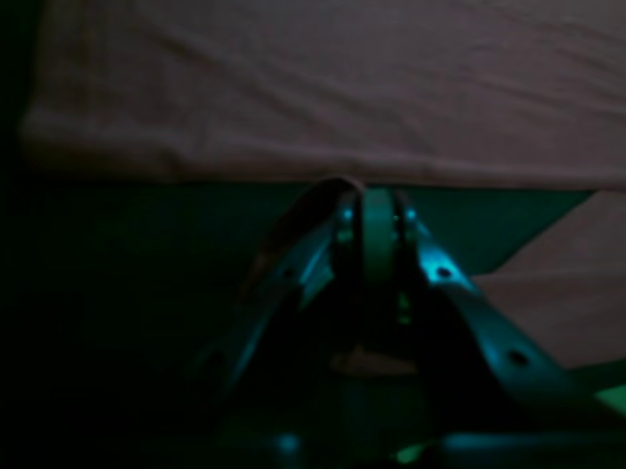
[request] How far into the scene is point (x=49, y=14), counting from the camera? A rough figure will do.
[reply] Its depth is about 18 cm.
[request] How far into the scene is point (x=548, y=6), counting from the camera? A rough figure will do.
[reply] Its depth is about 27 cm.
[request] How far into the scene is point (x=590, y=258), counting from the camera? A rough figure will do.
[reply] Its depth is about 18 cm.
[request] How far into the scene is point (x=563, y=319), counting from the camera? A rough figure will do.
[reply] Its depth is about 17 cm.
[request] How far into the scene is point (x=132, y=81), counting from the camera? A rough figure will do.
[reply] Its depth is about 17 cm.
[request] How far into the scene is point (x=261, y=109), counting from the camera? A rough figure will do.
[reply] Its depth is about 18 cm.
